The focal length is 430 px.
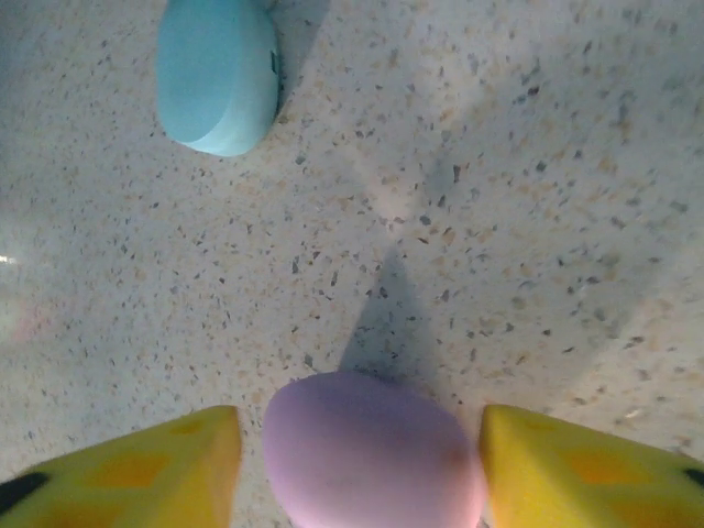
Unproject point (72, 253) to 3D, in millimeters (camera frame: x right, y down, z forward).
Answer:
(-143, -8, 217)

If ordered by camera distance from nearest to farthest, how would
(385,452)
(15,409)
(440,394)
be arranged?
(385,452) < (440,394) < (15,409)

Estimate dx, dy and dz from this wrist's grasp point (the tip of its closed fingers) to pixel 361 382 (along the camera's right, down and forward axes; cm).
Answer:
(0.1, -0.6, 1.6)

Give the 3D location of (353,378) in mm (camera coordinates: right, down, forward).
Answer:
(0, 29, 112)

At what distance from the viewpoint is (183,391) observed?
6.73 inches

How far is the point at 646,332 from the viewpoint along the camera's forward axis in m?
0.096

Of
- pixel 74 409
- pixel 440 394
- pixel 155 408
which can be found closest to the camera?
pixel 440 394

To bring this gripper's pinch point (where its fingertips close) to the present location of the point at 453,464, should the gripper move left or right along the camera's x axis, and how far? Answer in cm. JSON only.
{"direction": "right", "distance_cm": 2.0}

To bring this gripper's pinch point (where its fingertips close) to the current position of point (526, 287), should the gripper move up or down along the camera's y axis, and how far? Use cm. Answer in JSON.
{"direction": "up", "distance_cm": 3.0}

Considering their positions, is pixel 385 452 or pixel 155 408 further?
pixel 155 408

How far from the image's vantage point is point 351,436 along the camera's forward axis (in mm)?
96

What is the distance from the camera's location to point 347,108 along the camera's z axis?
0.457 ft

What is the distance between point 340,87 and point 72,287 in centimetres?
17.1

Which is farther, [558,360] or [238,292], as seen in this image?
[238,292]

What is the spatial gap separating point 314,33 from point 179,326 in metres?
0.122

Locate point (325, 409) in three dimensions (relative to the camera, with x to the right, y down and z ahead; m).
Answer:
(-0.007, 0.033, 0.102)

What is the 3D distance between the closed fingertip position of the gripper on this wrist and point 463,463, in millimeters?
24

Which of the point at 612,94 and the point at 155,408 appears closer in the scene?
the point at 612,94

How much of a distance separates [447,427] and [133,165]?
176 millimetres

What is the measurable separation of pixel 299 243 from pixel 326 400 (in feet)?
0.196

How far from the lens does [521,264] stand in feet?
0.362

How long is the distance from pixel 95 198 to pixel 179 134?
0.095 m

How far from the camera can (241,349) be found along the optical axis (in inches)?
6.16

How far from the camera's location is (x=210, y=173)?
169 mm

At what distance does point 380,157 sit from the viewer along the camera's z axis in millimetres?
132

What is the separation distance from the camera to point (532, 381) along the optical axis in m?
0.108
